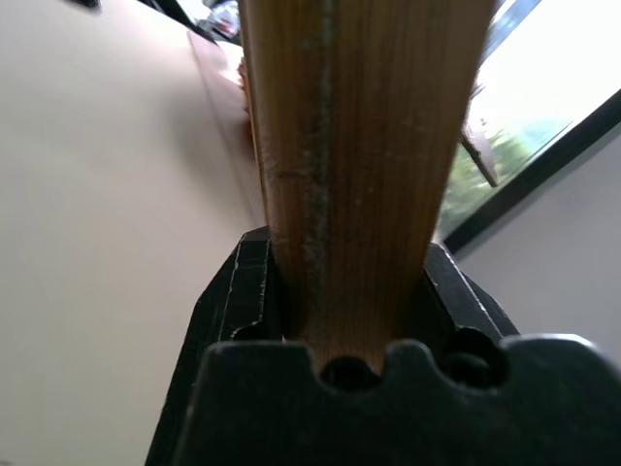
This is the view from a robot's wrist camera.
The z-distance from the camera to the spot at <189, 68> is 54.3cm.
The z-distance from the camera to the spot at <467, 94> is 6.3cm.
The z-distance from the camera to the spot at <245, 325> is 6.5cm.
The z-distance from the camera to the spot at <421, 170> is 6.9cm.
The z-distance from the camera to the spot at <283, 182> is 7.2cm.
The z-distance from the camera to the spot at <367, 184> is 7.0cm.
